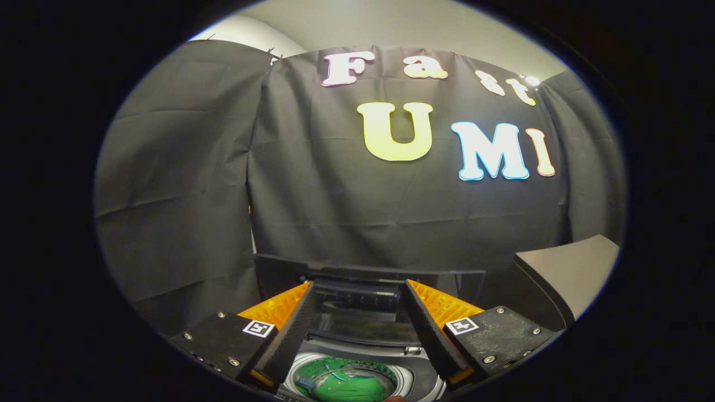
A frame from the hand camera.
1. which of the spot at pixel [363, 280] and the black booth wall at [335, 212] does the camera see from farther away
black booth wall at [335, 212]
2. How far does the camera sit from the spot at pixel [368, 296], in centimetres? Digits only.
20.6
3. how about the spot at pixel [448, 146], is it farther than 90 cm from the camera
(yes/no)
No.
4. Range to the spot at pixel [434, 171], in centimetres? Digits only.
69.1
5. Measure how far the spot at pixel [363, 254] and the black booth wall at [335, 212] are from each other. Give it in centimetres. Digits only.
21.6
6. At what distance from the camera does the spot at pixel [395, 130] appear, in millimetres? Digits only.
693
